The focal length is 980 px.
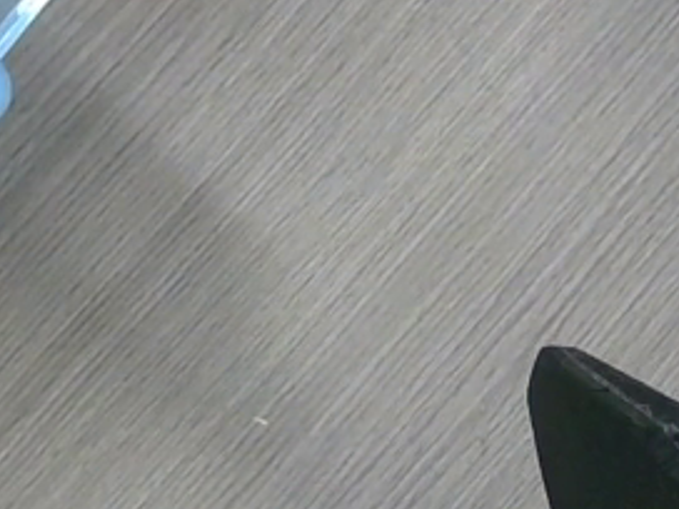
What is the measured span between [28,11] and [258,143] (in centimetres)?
7.3

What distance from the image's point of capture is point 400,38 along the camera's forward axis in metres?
0.292

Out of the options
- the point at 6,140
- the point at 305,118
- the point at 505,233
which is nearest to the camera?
the point at 6,140

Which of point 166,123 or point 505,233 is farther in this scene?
point 505,233

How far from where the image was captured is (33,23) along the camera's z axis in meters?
0.264

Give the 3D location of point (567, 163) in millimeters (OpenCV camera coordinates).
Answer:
(71, -28, 310)

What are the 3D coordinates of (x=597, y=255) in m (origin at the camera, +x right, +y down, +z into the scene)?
(0.081, 0.000, 0.316)

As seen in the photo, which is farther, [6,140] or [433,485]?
[433,485]

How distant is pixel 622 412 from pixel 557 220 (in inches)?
7.82

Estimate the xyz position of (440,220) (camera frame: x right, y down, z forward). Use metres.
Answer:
(0.030, -0.010, 0.301)

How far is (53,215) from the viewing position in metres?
0.270

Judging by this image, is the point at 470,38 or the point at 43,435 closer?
the point at 43,435

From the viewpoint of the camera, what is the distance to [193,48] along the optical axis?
27.6 cm

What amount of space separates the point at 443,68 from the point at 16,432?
164mm

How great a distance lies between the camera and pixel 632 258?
0.319 metres

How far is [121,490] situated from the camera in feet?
0.924

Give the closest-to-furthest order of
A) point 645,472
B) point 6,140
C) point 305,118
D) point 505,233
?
point 645,472
point 6,140
point 305,118
point 505,233

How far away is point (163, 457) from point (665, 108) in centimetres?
19.0

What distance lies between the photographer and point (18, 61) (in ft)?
0.864

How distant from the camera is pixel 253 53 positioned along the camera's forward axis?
28.1 cm

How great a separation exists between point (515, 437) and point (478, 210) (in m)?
0.073

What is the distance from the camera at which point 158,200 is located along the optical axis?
0.277m

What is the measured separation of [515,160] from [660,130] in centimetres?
5.0
